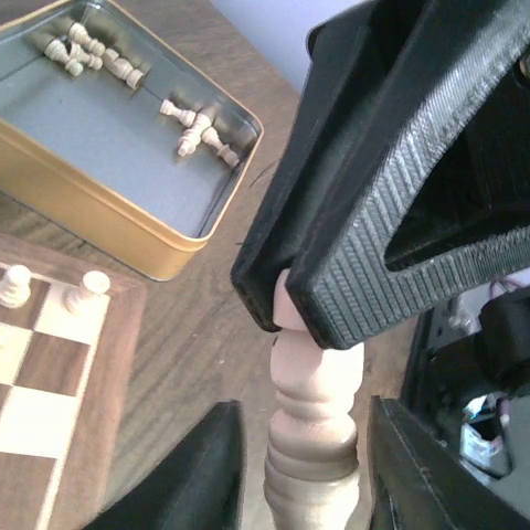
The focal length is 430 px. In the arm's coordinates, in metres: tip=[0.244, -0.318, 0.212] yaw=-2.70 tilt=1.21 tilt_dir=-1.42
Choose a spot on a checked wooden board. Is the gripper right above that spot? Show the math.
Checked wooden board: at (29, 468)
Where the gripper would land: below the picture
Offset right in the picture ≈ -0.032 m
Offset up in the picture ≈ 0.021 m
Picture right, in the arm's axes = (cos(yaw), sin(yaw)) = (cos(-2.70), sin(-2.70)) = (-0.904, -0.427)
Picture up, in the arm's axes = (-sin(yaw), cos(yaw)) = (0.427, -0.904)
Move = offset right × picture right + offset up × picture up = -0.032 × (-0.904, -0.427) + 0.021 × (0.427, -0.904) = (0.038, -0.005) m
New position = tip + move = (0.244, -0.318) + (0.038, -0.005) = (0.282, -0.323) m
Length of the move = √(0.038² + (-0.005)²) = 0.038 m
Lined up (within 0.02 m)? 0.038 ≥ 0.02, so no
